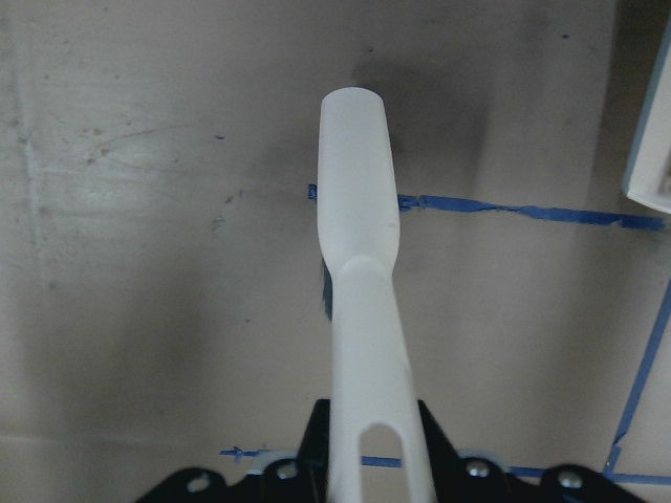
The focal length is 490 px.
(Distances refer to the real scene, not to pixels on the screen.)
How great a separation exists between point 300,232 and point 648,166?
240mm

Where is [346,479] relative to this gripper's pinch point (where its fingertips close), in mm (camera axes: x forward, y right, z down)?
(-38, -10, 0)

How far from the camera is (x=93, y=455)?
1.442 ft

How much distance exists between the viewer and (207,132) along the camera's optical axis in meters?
0.342

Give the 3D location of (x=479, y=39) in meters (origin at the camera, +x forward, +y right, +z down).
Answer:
(0.318, 0.092, -0.140)

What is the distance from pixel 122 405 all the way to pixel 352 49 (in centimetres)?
34.5

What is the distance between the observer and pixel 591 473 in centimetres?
10.7

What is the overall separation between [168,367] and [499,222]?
29.0 cm

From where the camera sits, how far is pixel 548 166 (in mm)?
345

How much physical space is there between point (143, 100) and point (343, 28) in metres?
0.145

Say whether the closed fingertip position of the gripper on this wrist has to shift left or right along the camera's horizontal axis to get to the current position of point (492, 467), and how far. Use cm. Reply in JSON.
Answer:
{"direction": "right", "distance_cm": 2.4}

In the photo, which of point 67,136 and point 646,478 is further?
point 646,478

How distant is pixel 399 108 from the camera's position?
0.334 m

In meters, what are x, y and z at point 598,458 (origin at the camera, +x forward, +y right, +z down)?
(0.429, 0.230, 0.182)

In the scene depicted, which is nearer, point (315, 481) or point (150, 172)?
point (315, 481)

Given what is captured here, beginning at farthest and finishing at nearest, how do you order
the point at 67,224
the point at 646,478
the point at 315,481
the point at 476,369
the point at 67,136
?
the point at 646,478 > the point at 476,369 > the point at 67,224 > the point at 67,136 > the point at 315,481

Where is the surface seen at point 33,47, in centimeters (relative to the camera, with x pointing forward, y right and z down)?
(32.5, -20.5, -13.9)

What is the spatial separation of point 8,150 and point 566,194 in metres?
0.403

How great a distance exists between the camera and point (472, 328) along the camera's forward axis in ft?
1.276

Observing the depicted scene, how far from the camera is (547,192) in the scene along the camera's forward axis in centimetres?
35.1

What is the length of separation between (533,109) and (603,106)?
0.153ft

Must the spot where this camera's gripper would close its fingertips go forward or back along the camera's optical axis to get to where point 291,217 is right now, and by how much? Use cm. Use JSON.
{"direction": "forward", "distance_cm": 20.1}

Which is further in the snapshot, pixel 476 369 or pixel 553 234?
pixel 476 369

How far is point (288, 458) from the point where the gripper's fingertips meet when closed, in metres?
0.051

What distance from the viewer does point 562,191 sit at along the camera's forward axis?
351mm

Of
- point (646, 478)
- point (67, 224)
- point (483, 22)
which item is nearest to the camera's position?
point (483, 22)

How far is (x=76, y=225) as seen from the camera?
367 mm
